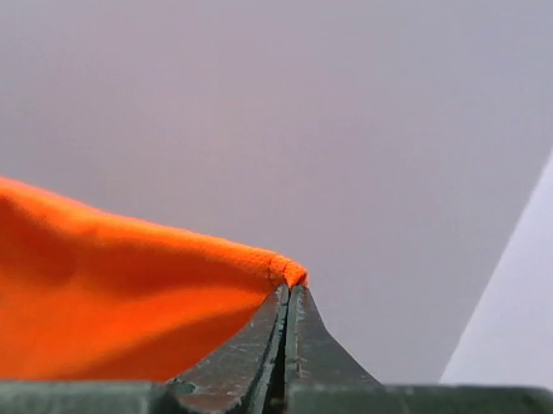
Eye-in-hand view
The spot at pixel (214, 96) — depth? Answer in m. -> 0.77m
Estimate the camera's range to the spot at pixel (301, 52). Answer in m. -> 0.73m
Where along the depth axis is the spot at pixel (232, 381), counting from the camera? Answer in m. -> 0.08m
What's the range from the camera to the spot at pixel (233, 254)? Answer in m. -> 0.16m
I want to know how far the spot at pixel (368, 325) is from the camera. Answer in m. -> 0.87m
How far into the scene is the spot at pixel (440, 214), counting from the camera? Answer in m. -> 0.77m
